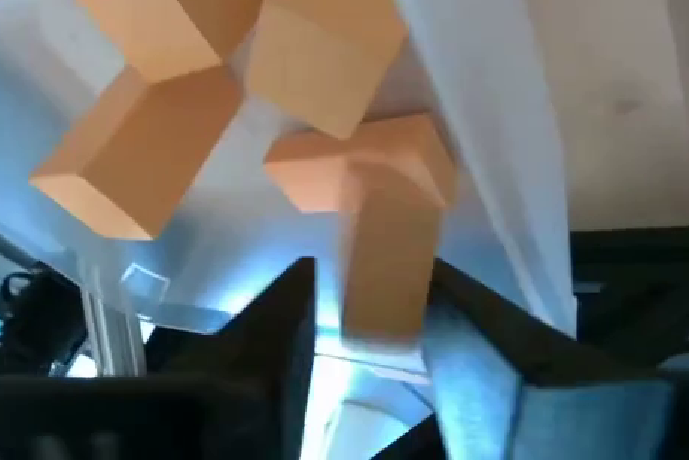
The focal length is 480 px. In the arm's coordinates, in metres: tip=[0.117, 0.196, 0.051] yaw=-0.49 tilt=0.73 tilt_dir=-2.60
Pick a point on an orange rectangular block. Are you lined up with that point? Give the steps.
Orange rectangular block: pixel (381, 243)
Where the gripper would land if it went straight down: (423, 143)
Gap right in the picture ≈ 0.002 m
Gap up in the picture ≈ 0.018 m (measured in the arm's xy plane; from this camera angle, the point appears below the landing spot)
Picture right, in the arm's axes = (cos(yaw), sin(yaw)) = (cos(-0.49), sin(-0.49)) = (0.882, -0.471)
Picture up, in the arm's axes = (-sin(yaw), cos(yaw)) = (0.471, 0.882)
Move = gap right · picture right + gap up · picture up = 0.002 · (0.882, -0.471) + 0.018 · (0.471, 0.882) = (0.010, 0.015) m
Goal = tip + move = (0.117, 0.196) + (0.010, 0.015) = (0.127, 0.211) m
Length of the move = √(0.010² + 0.015²) = 0.018 m
Lined up (within 0.02 m)? 0.018 < 0.02, so yes
